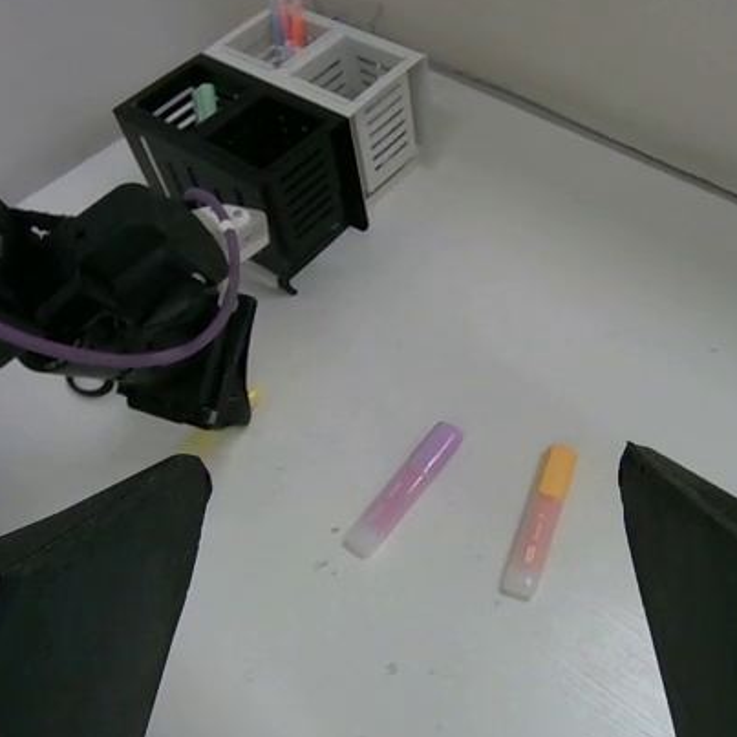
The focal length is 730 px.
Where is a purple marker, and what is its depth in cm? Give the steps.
Location: (436, 450)
Endpoints: (353, 551), (454, 428)
Size in pixels = √((454 − 353)² + (551 − 428)²) = 159 px
True size ≈ 12.2 cm
Distance = focal length × true size ÷ size in pixels = 730 × 12.2 ÷ 159 = 56.0 cm
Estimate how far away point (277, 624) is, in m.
0.49
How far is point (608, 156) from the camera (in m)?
0.75
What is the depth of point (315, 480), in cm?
55.7
